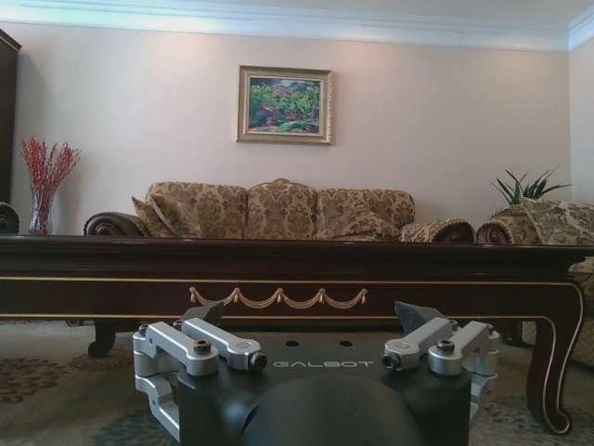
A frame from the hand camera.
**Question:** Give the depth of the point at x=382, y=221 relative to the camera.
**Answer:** Approximately 2.54 metres

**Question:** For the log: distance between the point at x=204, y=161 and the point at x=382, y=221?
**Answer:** Approximately 1.50 metres

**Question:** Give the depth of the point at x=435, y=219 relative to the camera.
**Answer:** Approximately 3.01 metres

